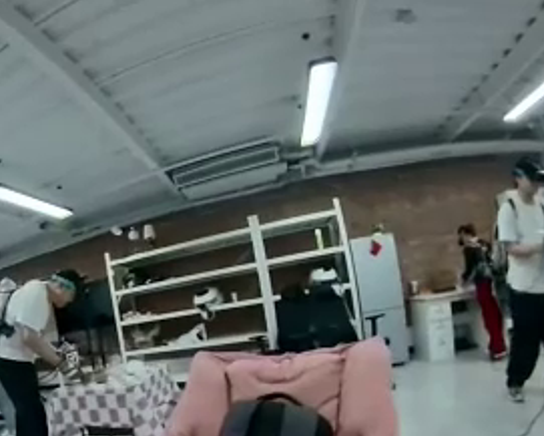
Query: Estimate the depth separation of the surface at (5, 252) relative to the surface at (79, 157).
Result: About 3.7 ft
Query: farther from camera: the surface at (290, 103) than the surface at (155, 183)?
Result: No
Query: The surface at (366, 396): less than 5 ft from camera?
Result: Yes
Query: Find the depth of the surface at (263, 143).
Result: About 12.5 ft
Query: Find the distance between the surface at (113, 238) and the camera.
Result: About 14.0 ft
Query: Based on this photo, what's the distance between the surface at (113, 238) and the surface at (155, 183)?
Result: About 3.7 ft
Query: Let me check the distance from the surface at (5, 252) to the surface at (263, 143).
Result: About 15.6 ft
